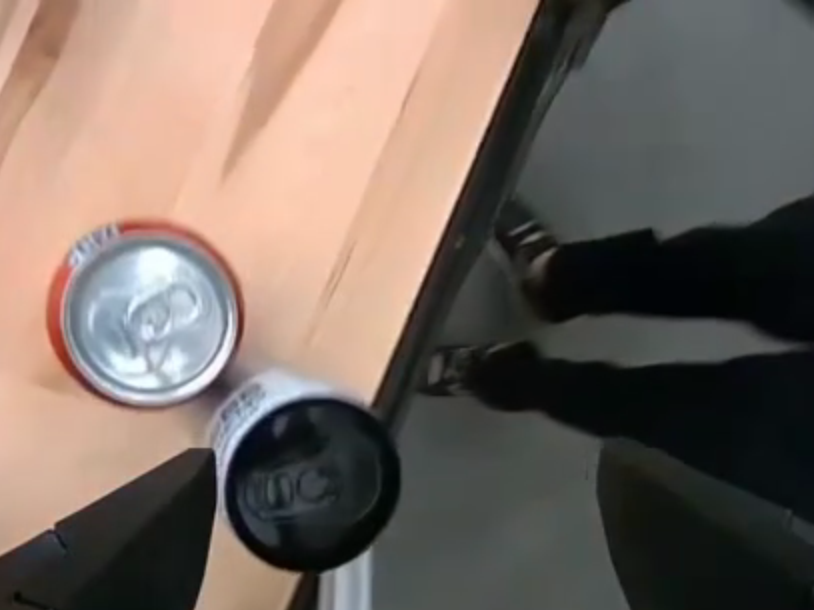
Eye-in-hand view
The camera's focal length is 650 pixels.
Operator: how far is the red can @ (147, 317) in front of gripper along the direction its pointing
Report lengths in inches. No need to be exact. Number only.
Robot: 4
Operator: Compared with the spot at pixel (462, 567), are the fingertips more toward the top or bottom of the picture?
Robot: top
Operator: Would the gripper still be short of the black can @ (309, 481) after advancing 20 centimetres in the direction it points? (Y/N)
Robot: N
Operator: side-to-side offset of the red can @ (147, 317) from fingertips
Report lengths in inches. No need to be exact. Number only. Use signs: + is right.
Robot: -3
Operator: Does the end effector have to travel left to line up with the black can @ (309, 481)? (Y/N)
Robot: Y
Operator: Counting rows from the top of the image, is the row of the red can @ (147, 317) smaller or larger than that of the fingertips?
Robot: smaller
